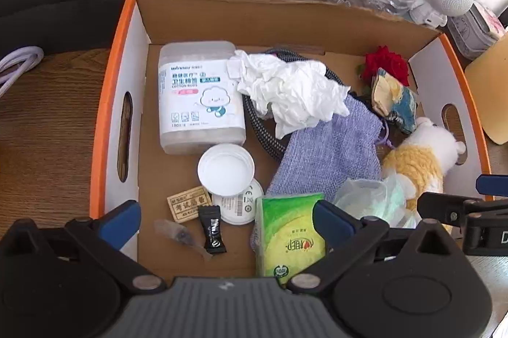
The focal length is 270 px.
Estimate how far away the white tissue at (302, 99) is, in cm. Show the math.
Real size ≈ 7.8 cm
Edges: (239, 91), (346, 106)
Size in pixels = √((346 − 239)² + (106 − 91)²) = 108 px
Depth = focal length × real size ÷ size in pixels = 270 × 7.8 ÷ 108 = 19.5 cm
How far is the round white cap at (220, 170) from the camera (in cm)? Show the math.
Real size ≈ 4.2 cm
Edges: (197, 170), (254, 170)
Size in pixels = 254 − 197 = 57 px
Depth = focal length × real size ÷ size in pixels = 270 × 4.2 ÷ 57 = 19.9 cm
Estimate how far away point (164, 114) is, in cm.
19.3
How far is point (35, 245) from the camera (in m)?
0.065
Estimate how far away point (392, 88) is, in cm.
22.4
